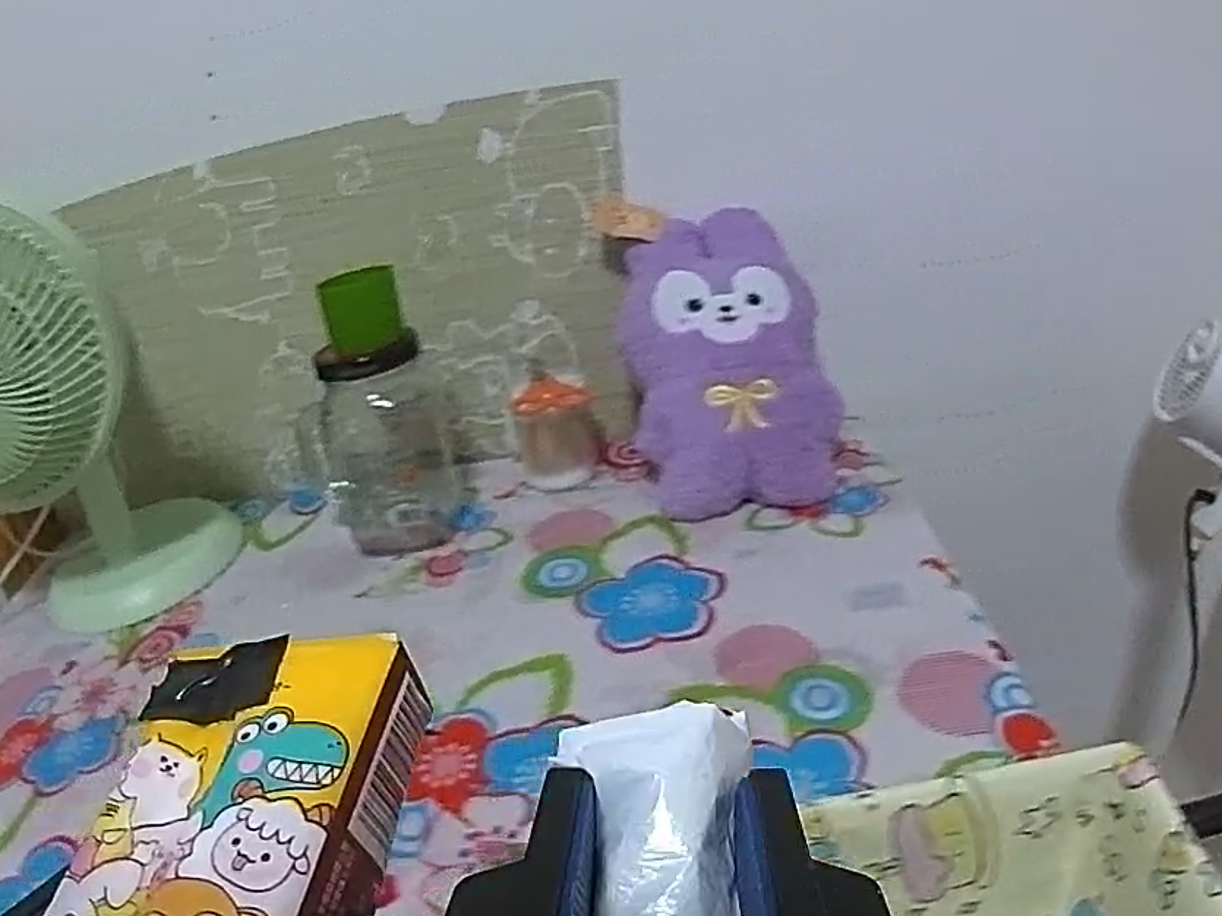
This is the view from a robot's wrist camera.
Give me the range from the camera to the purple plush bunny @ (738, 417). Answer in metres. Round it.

Approximately 0.56 m

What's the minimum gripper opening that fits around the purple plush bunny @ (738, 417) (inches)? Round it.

Approximately 5 in

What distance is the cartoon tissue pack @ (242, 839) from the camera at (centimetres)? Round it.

Approximately 11 cm

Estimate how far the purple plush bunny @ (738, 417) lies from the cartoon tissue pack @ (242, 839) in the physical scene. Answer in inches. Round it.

Approximately 19 in

